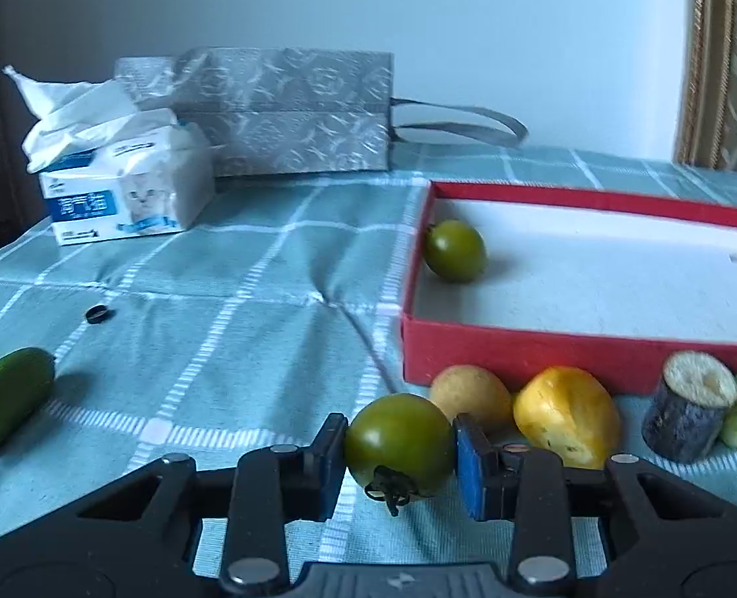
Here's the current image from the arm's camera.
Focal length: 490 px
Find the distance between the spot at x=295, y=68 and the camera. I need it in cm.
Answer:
43
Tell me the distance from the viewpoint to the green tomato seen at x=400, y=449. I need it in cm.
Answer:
13
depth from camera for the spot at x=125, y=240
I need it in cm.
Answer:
37
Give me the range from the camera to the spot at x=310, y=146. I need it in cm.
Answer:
45
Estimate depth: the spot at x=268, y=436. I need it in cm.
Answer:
18
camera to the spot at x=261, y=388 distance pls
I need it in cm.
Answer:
21
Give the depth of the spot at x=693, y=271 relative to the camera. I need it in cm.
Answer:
29
